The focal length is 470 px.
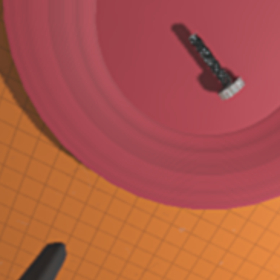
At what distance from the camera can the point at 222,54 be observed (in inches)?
12.21

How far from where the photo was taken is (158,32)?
0.314 meters

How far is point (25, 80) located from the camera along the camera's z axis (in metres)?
0.326

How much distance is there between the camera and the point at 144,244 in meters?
0.377

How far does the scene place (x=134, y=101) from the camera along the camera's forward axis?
0.333 meters
